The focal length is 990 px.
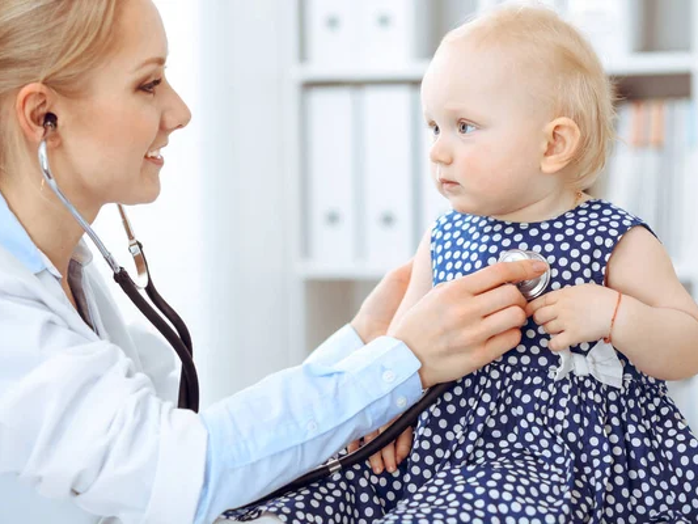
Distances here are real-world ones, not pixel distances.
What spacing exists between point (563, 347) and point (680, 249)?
55.2 inches

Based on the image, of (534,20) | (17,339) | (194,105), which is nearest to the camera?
(17,339)

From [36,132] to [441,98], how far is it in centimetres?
48

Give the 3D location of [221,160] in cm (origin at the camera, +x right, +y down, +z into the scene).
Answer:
(-30, -24, 237)

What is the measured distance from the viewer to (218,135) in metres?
2.34

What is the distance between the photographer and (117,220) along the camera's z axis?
76.6 inches

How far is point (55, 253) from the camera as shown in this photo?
1.25m

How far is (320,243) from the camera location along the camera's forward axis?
99.6 inches

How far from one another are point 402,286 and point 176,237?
0.84 m

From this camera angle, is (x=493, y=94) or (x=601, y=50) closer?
(x=493, y=94)

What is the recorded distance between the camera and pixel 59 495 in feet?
3.34

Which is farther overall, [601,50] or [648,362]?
[601,50]

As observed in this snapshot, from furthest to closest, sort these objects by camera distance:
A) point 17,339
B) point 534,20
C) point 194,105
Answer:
point 194,105 > point 534,20 > point 17,339

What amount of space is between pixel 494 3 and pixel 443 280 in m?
1.37

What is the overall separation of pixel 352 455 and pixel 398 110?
4.68 feet

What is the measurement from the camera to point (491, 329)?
3.59ft

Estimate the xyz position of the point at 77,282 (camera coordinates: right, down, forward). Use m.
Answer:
(-0.37, 0.03, 1.35)

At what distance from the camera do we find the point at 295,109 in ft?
8.21

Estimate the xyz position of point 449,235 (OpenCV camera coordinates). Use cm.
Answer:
(13, -3, 128)

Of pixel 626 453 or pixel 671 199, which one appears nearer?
pixel 626 453

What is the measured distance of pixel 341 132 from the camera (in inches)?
97.4

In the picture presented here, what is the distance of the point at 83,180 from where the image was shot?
1.20 meters

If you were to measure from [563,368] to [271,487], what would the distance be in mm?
358
